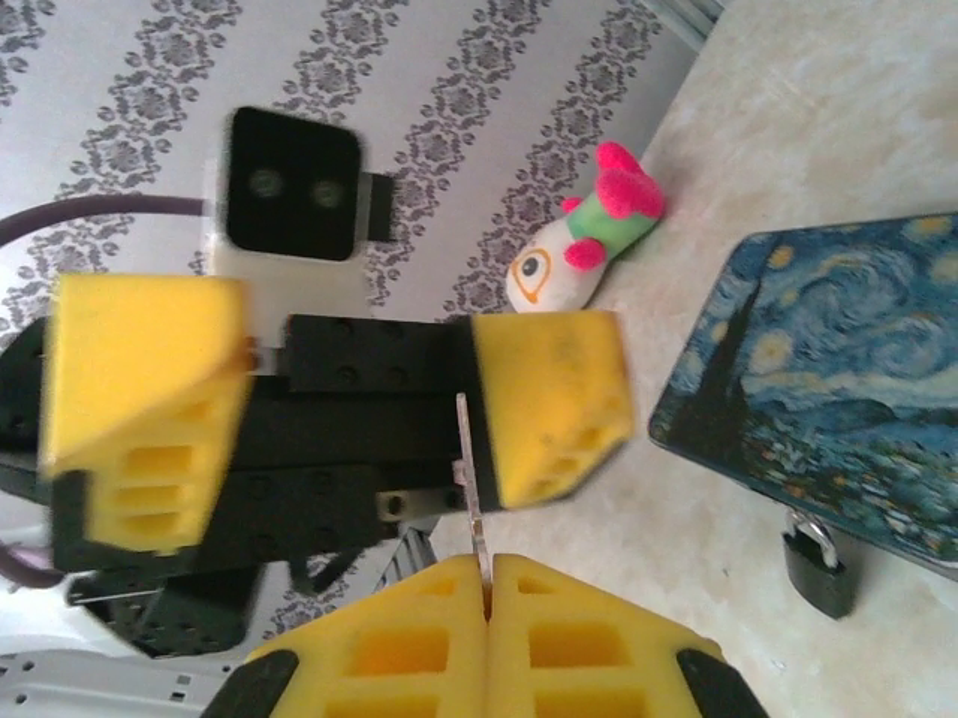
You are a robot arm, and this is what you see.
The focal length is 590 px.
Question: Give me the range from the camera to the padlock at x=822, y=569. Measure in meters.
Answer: 0.254 meters

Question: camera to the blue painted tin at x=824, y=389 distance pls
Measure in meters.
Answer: 0.240 meters

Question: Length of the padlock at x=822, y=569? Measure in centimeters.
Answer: 4.8 centimeters

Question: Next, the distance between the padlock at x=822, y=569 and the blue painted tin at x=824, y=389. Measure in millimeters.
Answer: 81 millimeters

